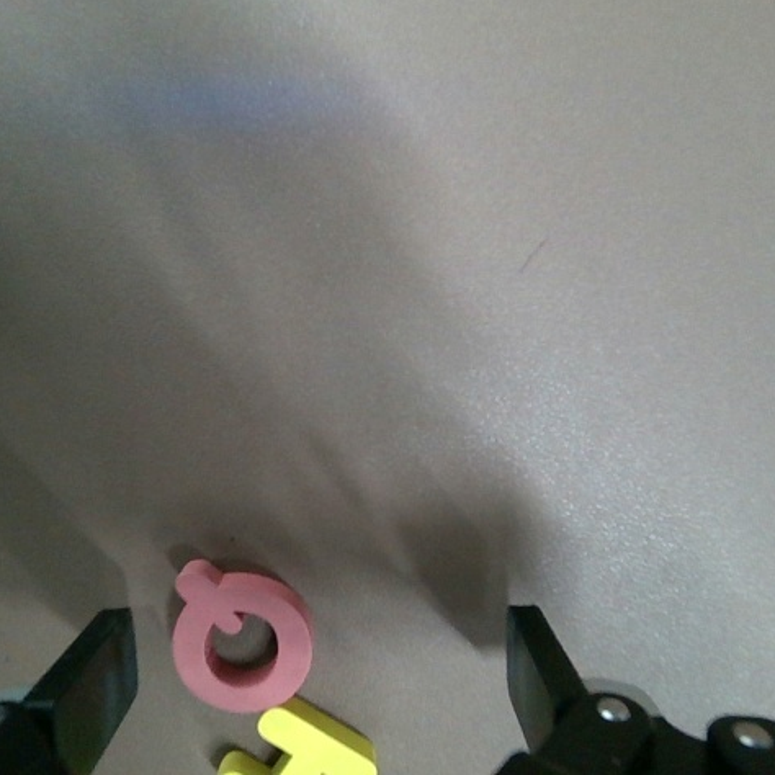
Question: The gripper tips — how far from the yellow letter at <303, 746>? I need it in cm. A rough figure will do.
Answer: 3 centimeters

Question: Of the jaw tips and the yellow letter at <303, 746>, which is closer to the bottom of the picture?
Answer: the yellow letter at <303, 746>

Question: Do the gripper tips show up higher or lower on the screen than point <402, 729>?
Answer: higher

